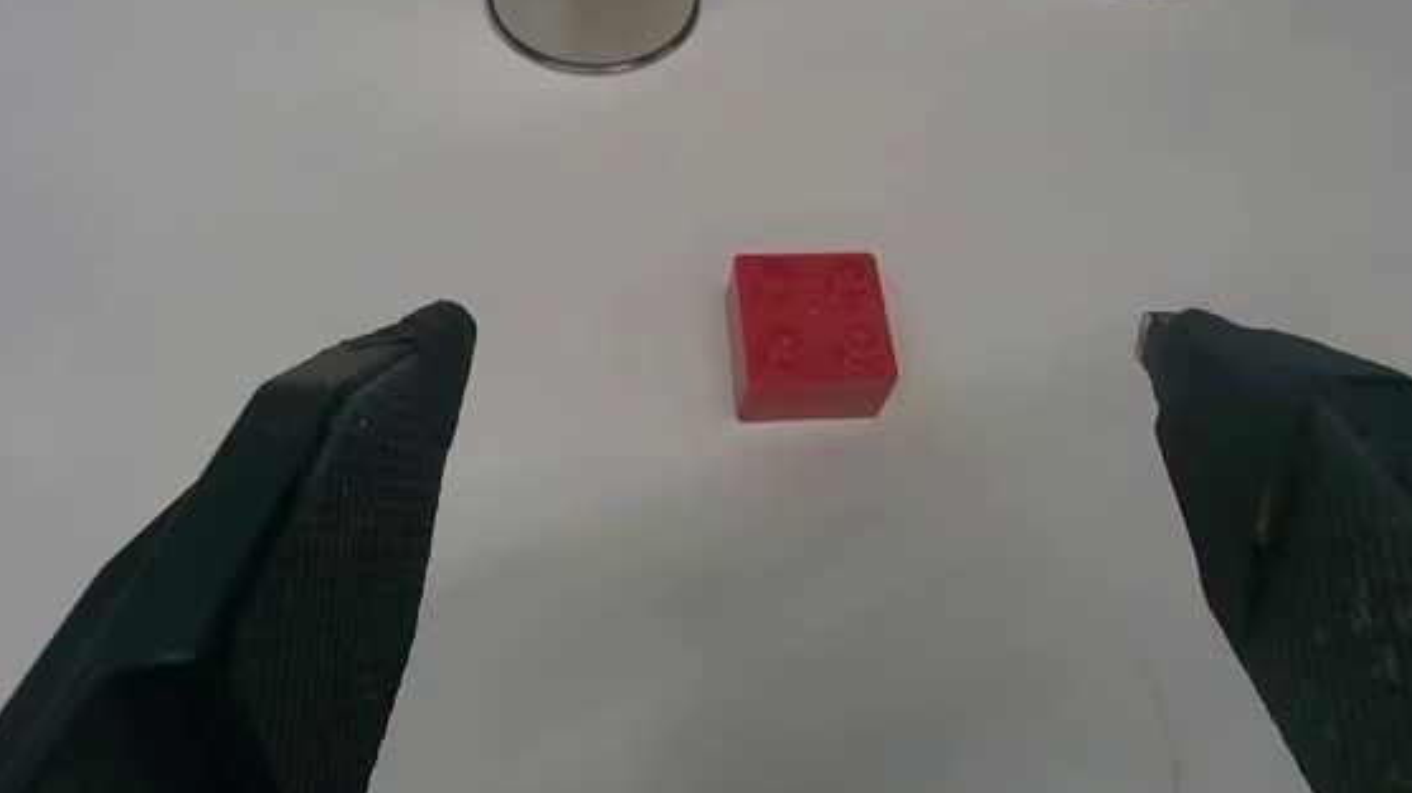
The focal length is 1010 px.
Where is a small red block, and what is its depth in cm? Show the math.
Position in the image: (812, 333)
Edges: (809, 253), (815, 420)
Apparent span = √((815 − 809)² + (420 − 253)²) = 167 px
True span ≈ 3.5 cm
Distance from the camera = focal length × true span ÷ apparent span = 1010 × 3.5 ÷ 167 = 21.2 cm
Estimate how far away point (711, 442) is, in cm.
20.5
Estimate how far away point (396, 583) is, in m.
0.08
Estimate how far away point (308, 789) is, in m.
0.07
